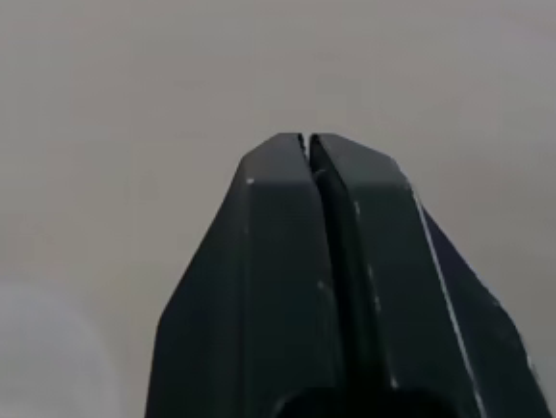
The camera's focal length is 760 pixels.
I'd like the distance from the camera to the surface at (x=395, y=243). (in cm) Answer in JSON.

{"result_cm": 7.0}

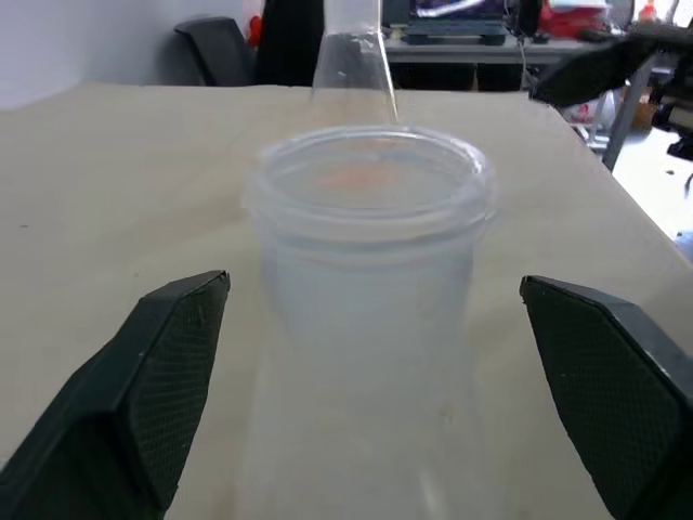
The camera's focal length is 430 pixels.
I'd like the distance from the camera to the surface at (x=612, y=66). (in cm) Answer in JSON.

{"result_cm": 22.8}

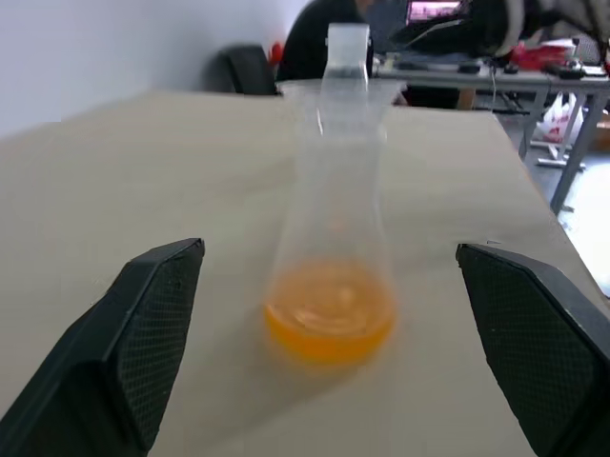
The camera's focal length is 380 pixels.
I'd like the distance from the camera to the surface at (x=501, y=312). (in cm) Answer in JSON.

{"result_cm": 8.0}

